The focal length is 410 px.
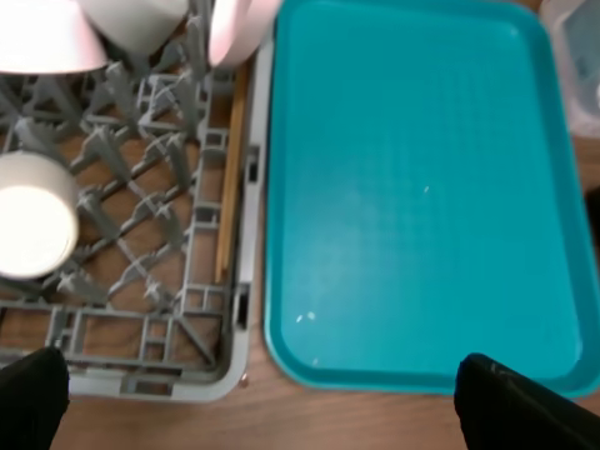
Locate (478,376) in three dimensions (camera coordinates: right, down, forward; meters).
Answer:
(0.038, 0.033, 0.090)

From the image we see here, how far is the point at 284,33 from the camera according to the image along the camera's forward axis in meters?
0.420

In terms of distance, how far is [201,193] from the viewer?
357 millimetres

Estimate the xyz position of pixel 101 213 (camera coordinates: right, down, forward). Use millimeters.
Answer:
(-138, -8, 271)

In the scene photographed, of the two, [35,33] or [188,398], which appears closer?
[188,398]

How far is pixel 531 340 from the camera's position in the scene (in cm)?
37.8

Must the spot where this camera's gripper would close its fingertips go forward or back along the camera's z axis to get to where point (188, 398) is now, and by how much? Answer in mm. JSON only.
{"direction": "forward", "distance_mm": 126}

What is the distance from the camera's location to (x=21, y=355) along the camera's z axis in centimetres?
27.8

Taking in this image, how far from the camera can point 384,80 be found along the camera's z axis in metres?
0.432

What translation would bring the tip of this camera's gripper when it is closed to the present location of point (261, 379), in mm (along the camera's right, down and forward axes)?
(-22, 91, 231)

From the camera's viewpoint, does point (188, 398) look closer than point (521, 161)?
Yes

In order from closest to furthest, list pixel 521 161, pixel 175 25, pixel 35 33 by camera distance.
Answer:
pixel 35 33
pixel 175 25
pixel 521 161

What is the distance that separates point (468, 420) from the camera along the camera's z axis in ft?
0.310

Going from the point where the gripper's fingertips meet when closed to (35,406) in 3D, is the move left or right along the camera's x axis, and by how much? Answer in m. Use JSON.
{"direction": "left", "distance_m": 0.044}

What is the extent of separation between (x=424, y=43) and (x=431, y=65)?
0.029 metres

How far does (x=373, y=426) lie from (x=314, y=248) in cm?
15.3

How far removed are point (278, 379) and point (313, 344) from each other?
0.040m

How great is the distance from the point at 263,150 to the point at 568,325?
32.3cm

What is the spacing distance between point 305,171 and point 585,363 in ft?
0.979

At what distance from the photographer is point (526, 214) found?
1.360ft

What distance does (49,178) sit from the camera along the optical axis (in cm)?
24.5

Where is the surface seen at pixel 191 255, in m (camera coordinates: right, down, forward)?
(-0.091, 0.026, 0.334)

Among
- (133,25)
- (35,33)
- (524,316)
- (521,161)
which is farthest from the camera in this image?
(521,161)

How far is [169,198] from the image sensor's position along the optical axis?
0.345 meters

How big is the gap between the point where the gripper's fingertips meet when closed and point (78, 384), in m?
0.170

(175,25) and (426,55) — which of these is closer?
(175,25)

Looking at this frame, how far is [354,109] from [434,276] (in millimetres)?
180
